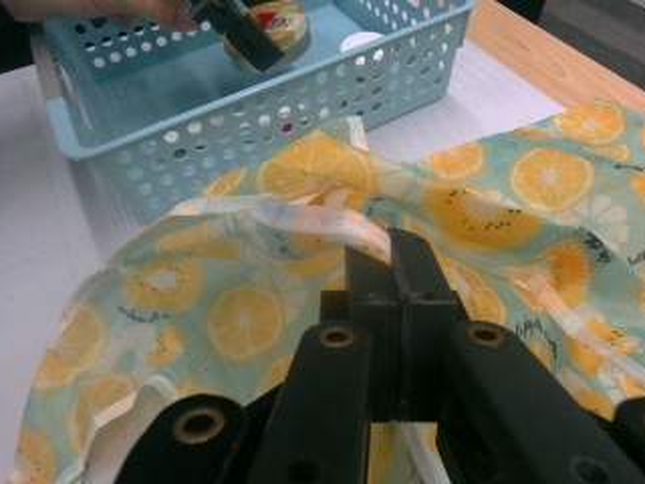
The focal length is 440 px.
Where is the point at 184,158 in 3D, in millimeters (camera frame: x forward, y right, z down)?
(286, -88, -54)

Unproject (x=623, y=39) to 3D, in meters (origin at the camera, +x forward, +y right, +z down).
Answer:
(1.405, 1.008, -0.678)

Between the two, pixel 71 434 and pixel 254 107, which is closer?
pixel 71 434

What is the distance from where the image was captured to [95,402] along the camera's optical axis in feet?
0.750

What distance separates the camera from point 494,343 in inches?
2.75

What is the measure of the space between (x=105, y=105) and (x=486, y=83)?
34.0 cm

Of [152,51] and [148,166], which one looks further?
[152,51]

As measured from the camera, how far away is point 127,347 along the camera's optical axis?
0.235 meters

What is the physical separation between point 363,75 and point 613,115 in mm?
196

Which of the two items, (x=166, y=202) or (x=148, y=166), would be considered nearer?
(x=148, y=166)

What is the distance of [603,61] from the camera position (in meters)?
1.355

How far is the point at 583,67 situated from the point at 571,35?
131.5cm

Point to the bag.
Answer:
[565,230]

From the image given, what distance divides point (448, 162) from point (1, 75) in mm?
446

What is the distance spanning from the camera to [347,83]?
0.993ft

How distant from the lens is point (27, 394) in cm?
26.2

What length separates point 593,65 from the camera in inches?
15.99

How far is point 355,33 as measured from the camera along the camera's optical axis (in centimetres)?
43.4
